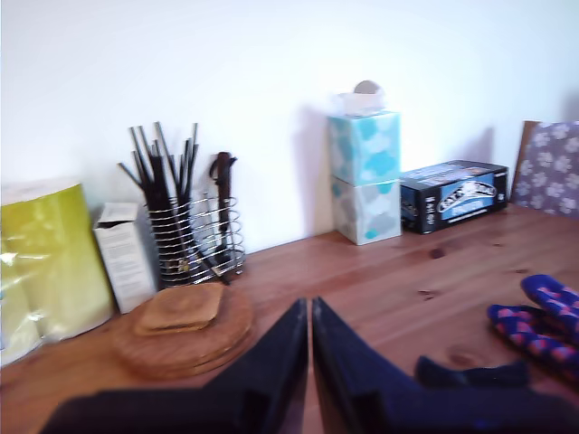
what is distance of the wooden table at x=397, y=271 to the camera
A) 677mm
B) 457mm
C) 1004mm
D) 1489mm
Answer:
A
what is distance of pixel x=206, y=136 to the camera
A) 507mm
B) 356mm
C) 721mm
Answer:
C
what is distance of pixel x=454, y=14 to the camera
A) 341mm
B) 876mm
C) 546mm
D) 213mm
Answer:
B
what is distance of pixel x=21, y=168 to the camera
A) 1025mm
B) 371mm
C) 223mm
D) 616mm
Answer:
D
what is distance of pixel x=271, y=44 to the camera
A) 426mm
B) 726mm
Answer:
B
